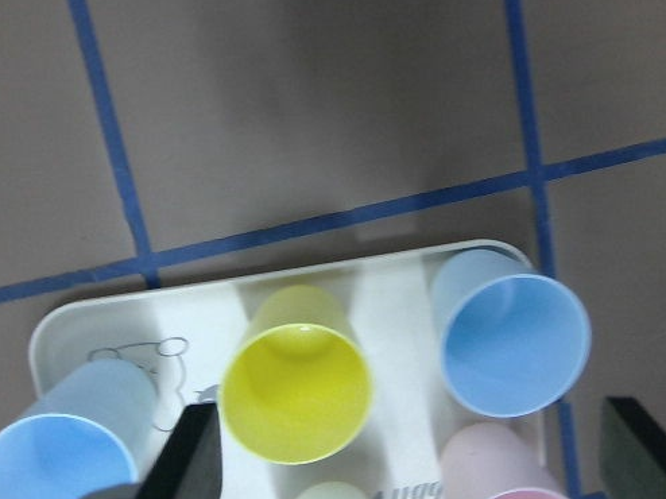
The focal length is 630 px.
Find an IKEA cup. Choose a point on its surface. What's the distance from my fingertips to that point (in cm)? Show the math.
Where the fingertips would meet: at (406, 414), depth ≈ 16.0 cm
IKEA cup: at (514, 329), depth ≈ 36.6 cm
Ahead = object depth − fingertip depth = 36.6 − 16.0 = 20.6 cm
Right of the fingertips ≈ 7.9 cm
Down from the fingertips ≈ 2.4 cm
Distance = √(ahead² + right² + down²) = √(20.6² + 7.9² + 2.4²) = 22.2 cm
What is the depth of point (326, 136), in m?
0.37
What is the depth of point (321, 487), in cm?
40.4
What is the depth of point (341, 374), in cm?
35.3
